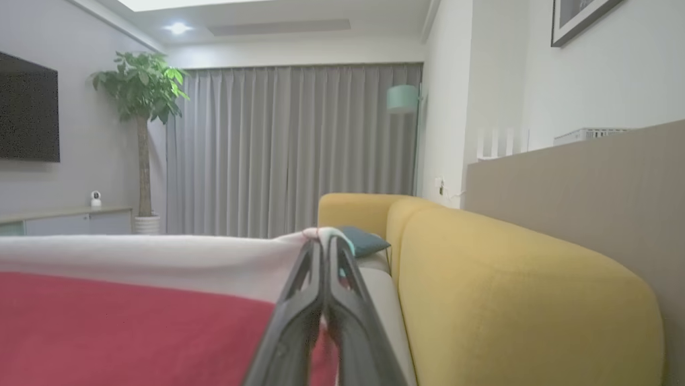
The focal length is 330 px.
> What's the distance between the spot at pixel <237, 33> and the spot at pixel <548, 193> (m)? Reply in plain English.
Close to 3.79 metres.
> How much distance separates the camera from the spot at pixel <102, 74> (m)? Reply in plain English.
2.92 metres, roughly.
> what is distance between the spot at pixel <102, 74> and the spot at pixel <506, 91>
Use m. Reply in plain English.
It's about 3.26 metres.
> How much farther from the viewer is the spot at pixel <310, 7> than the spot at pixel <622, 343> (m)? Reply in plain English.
2.79 metres farther.
